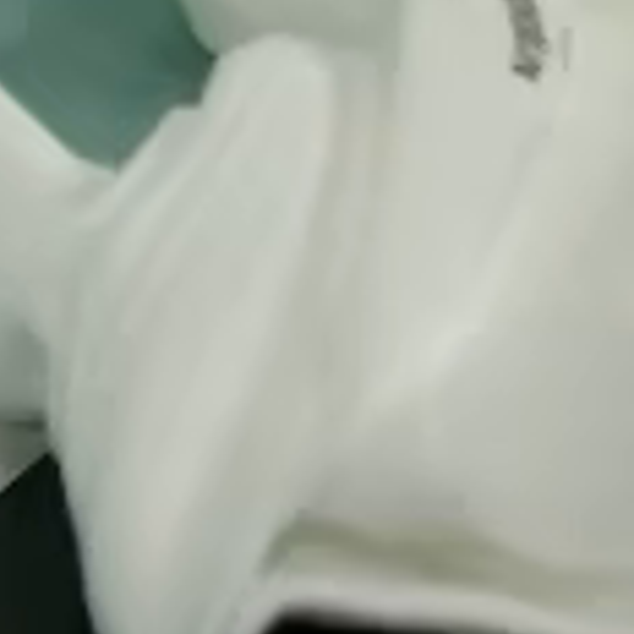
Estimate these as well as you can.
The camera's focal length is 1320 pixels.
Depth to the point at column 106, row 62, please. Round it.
0.33m
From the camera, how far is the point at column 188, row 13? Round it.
0.34m
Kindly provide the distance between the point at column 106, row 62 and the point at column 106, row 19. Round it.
0.01m
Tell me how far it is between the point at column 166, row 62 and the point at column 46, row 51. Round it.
0.04m
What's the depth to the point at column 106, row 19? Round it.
0.33m
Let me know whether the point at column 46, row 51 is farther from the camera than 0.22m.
yes
